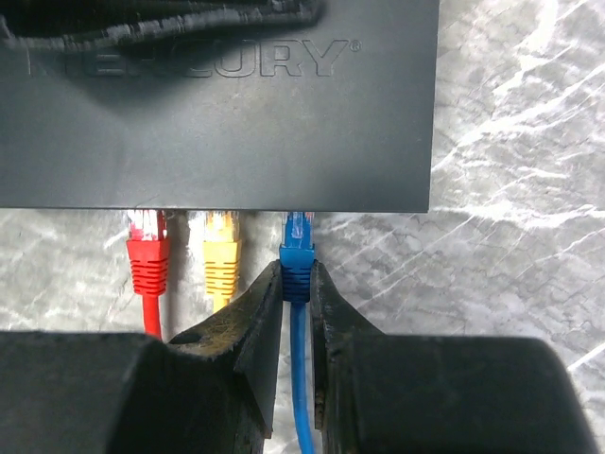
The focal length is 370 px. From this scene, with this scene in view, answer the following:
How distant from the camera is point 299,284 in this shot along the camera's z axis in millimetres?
142

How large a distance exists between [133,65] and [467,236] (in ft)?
0.451

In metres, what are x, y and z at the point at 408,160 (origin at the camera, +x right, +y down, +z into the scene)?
(0.033, -0.021, 0.122)

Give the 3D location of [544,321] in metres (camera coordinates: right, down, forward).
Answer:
(0.100, 0.041, 0.156)

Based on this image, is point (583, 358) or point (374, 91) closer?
point (374, 91)

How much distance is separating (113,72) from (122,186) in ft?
0.121

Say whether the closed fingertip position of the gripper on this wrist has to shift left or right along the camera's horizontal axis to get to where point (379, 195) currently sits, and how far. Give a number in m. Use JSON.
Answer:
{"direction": "right", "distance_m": 0.029}

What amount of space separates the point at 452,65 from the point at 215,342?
0.434 feet

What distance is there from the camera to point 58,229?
0.155 meters

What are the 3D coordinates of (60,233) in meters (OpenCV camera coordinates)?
(-0.105, 0.003, 0.155)

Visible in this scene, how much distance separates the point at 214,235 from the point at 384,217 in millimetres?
68

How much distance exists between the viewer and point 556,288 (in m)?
0.154

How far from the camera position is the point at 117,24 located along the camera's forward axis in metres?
0.098

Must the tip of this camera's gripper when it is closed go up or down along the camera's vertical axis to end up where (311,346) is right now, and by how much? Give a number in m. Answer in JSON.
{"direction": "down", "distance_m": 0.034}

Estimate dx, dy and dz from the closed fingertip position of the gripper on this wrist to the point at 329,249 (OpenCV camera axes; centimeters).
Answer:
(1.4, -0.9, 0.4)

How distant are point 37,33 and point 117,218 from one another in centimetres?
7.7

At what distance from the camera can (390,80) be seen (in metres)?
0.119

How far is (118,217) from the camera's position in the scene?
0.504 ft

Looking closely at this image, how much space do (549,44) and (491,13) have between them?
0.026 m

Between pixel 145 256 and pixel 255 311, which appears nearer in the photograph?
pixel 255 311

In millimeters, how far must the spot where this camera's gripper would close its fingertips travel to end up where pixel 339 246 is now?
21

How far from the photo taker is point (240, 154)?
123 millimetres

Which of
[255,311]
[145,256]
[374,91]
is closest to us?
[255,311]

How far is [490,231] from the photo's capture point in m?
0.151

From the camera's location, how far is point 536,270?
0.153m

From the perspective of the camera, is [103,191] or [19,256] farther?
[19,256]

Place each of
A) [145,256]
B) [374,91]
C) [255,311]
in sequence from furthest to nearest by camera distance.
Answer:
1. [145,256]
2. [374,91]
3. [255,311]
